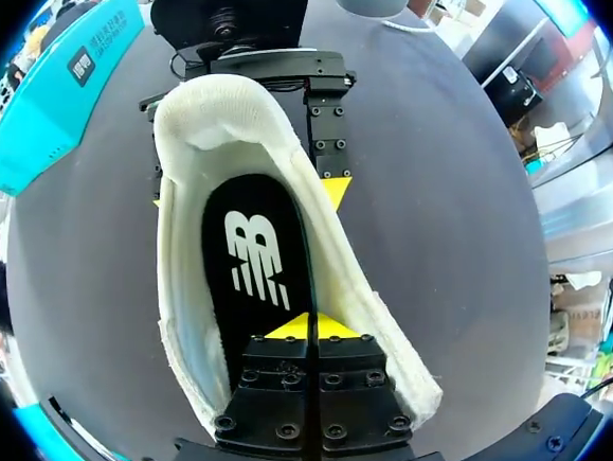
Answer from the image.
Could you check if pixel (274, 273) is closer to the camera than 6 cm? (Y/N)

N

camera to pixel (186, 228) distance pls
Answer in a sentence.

Relative to the camera, pixel (186, 228) sits at a depth of 9.2 cm.

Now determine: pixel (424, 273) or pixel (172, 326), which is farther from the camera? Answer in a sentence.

Between pixel (424, 273) and pixel (172, 326), the greater distance from the camera belongs to pixel (424, 273).

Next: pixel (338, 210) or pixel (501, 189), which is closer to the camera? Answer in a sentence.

Between pixel (501, 189) and pixel (338, 210), the nearer to the camera turns out to be pixel (338, 210).

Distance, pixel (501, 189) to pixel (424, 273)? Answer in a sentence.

The actual distance between pixel (501, 189) and pixel (424, 273) is close to 17.4 cm.

